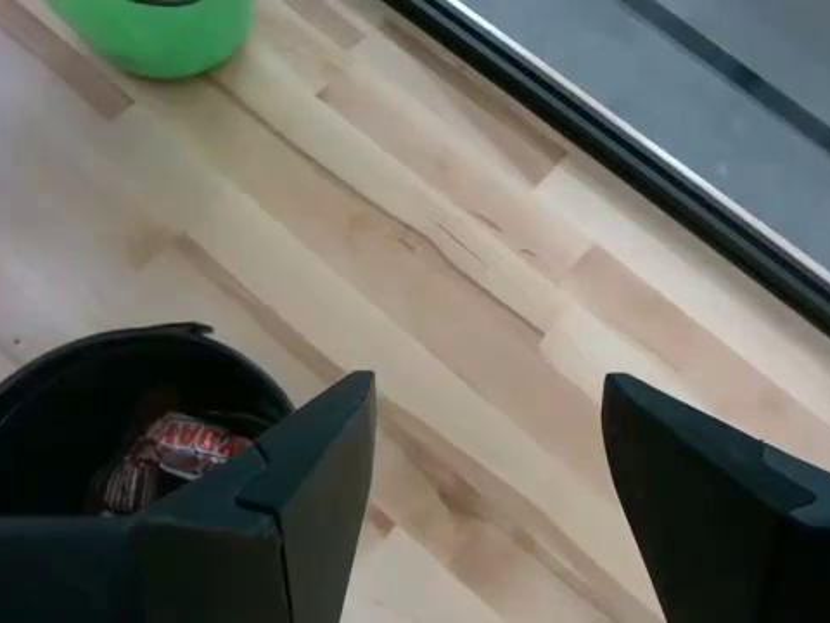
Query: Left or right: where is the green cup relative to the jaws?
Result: Left
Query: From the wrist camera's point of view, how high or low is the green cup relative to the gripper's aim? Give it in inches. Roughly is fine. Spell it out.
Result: Three inches up
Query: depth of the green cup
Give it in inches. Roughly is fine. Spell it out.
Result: Thirteen inches
